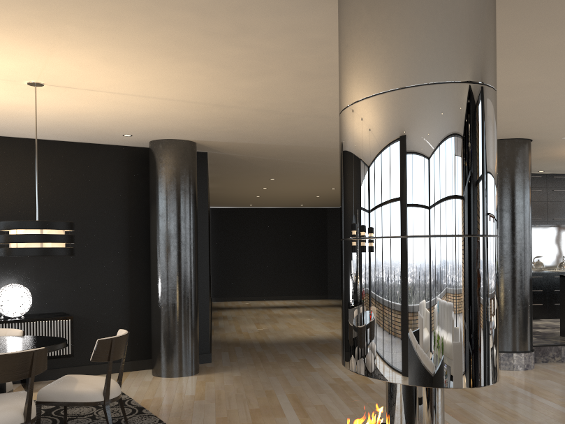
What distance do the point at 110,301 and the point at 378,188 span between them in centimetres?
554

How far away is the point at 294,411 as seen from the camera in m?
5.42

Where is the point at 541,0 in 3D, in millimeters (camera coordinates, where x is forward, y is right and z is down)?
(3279, 1361, -1108)

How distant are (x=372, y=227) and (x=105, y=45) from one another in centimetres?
232

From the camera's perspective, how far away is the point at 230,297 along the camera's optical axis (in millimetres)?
17902

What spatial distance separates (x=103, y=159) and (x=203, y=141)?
1226 millimetres

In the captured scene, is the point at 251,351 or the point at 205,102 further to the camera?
the point at 251,351

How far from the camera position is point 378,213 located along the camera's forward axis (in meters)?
2.55

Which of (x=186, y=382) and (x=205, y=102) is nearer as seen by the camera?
(x=205, y=102)

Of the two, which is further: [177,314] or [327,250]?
[327,250]

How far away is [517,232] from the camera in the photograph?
283 inches

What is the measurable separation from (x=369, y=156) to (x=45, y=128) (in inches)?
194

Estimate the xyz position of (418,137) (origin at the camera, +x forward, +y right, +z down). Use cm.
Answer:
(243, 54, -29)

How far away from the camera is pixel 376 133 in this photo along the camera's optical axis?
2576 millimetres

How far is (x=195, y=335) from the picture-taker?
7.19 m

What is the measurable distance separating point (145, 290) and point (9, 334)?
247cm

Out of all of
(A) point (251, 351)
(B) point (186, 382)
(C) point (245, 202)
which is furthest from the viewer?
(C) point (245, 202)

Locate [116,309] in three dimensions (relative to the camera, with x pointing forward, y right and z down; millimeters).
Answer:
(7405, -1994, 1176)

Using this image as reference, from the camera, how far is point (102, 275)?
24.1ft

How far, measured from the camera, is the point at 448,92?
240cm

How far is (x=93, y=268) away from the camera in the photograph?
24.0 feet

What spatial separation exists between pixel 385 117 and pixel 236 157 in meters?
6.15

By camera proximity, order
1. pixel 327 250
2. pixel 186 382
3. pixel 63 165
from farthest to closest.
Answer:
1. pixel 327 250
2. pixel 63 165
3. pixel 186 382
